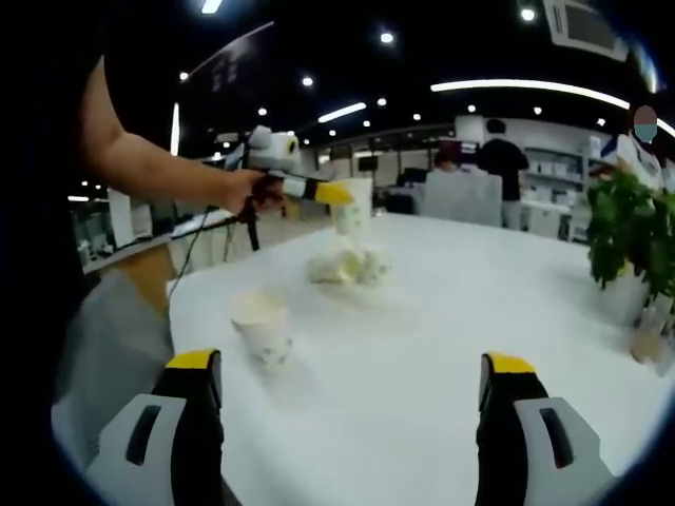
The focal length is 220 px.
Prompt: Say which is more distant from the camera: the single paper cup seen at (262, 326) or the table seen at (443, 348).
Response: the table

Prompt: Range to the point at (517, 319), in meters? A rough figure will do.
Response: approximately 0.30 meters

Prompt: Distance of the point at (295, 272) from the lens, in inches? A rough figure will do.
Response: approximately 23 inches

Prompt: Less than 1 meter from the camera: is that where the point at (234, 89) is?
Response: no

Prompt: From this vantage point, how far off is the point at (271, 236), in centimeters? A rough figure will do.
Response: approximately 416 centimeters

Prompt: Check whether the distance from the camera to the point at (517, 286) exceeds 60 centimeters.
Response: no

